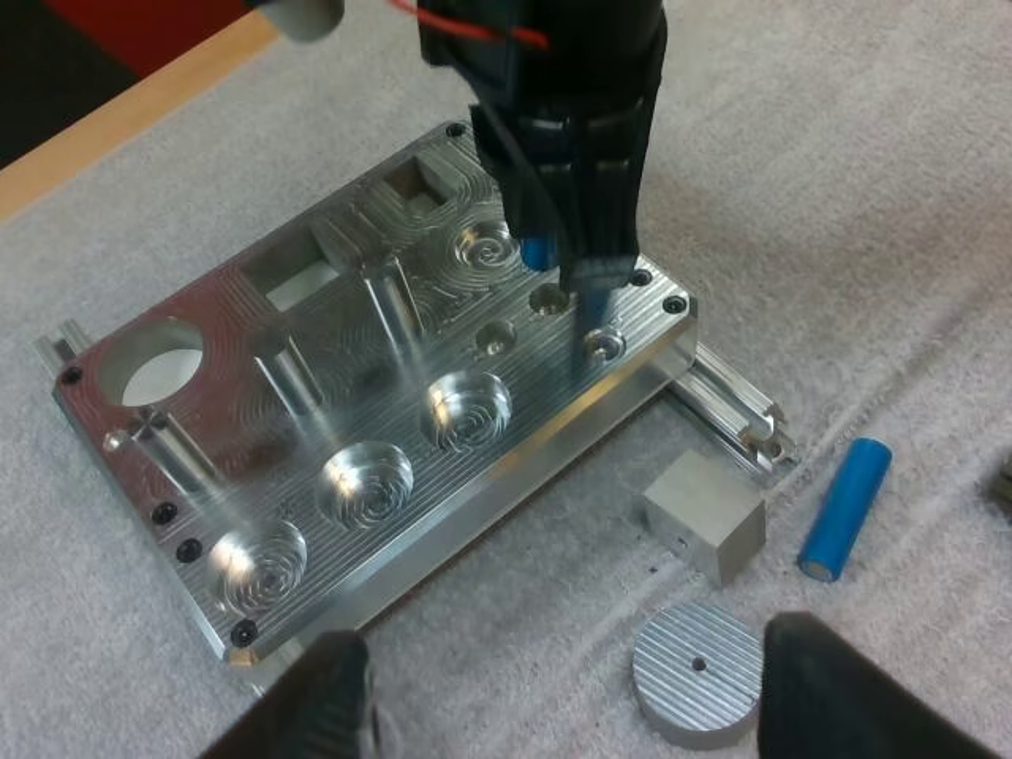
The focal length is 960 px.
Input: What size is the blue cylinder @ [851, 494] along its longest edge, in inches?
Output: Around 3 inches, longest side.
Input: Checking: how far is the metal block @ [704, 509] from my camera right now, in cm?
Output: Close to 39 centimetres.
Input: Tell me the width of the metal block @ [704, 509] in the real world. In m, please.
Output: It measures about 0.05 metres.
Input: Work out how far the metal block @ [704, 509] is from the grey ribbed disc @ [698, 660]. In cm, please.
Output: That's roughly 6 centimetres.
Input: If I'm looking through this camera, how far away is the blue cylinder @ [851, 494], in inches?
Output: The blue cylinder @ [851, 494] sits about 16 inches away.
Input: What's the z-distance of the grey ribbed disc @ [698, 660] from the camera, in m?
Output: That's 0.37 metres.
